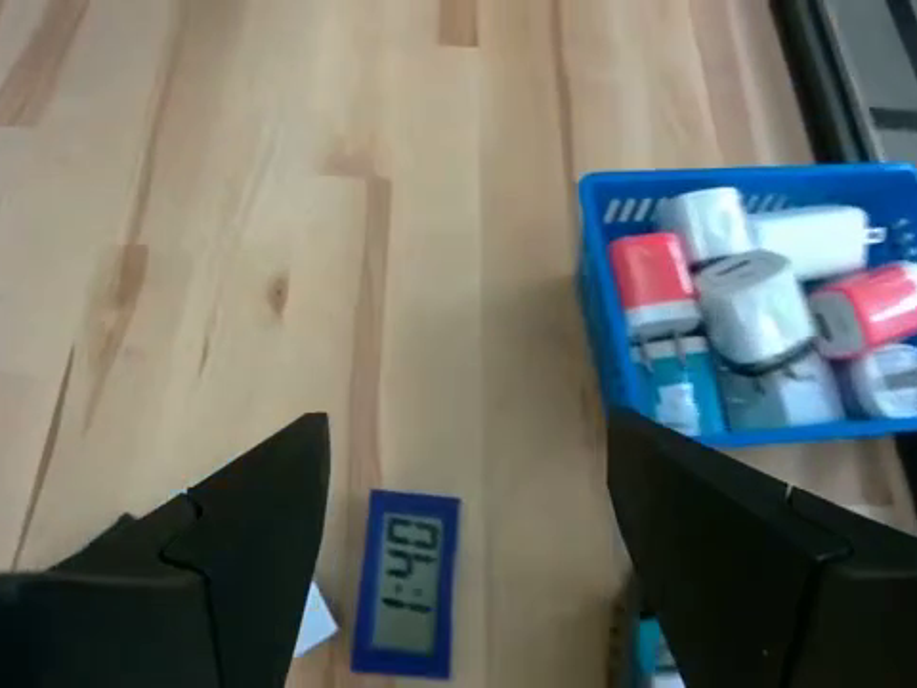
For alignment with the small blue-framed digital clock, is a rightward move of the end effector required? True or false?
False
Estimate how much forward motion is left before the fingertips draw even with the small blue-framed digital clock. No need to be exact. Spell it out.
Seven centimetres
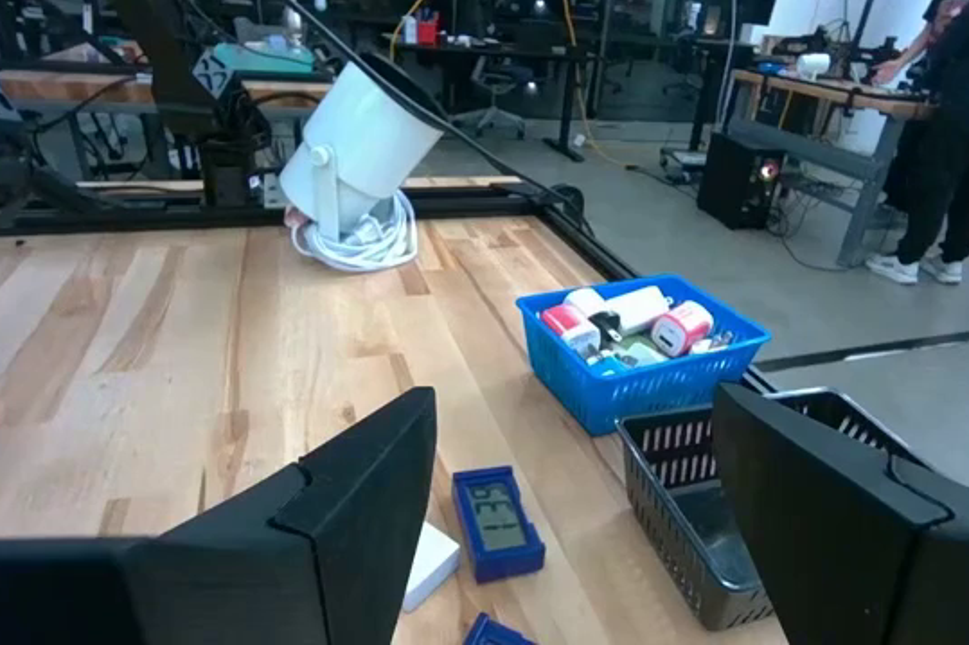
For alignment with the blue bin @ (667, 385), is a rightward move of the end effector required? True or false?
True
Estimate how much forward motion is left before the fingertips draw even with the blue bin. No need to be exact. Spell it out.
Twenty-five centimetres
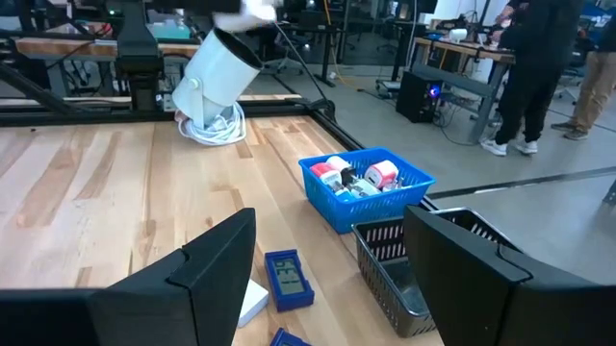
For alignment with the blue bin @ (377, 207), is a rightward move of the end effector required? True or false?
True
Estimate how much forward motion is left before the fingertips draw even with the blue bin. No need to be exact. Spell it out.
Twenty-five centimetres
